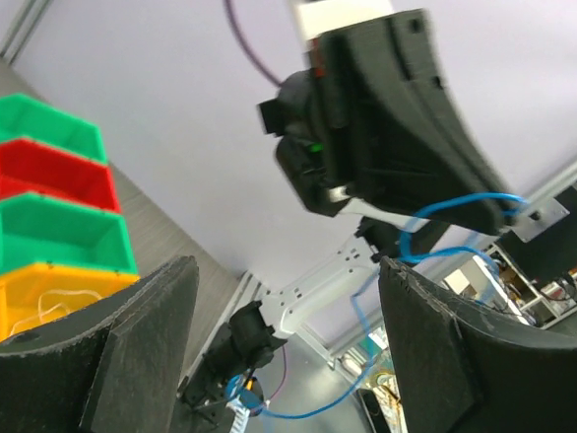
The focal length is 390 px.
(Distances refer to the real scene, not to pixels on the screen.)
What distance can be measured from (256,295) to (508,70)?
0.70 meters

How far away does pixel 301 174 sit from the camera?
34.0 centimetres

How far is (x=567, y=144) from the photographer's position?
2.417 ft

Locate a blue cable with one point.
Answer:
[457, 201]

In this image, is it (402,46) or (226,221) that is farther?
(226,221)

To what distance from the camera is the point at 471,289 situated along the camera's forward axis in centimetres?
104.7

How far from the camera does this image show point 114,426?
0.08 metres

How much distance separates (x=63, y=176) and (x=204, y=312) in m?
0.34

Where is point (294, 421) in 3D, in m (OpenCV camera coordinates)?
(0.012, 0.376, 0.707)

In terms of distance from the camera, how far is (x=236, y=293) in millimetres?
858

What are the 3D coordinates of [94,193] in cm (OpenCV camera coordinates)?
(-34.0, -4.0, 67.9)

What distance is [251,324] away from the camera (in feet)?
1.93

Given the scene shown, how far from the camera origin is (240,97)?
0.81 metres

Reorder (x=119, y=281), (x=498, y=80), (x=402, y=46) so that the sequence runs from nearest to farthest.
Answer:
(x=402, y=46), (x=119, y=281), (x=498, y=80)

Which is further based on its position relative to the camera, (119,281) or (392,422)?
(392,422)

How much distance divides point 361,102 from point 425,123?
3.7 cm

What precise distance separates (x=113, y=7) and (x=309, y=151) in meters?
0.72

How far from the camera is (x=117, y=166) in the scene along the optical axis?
0.90 meters
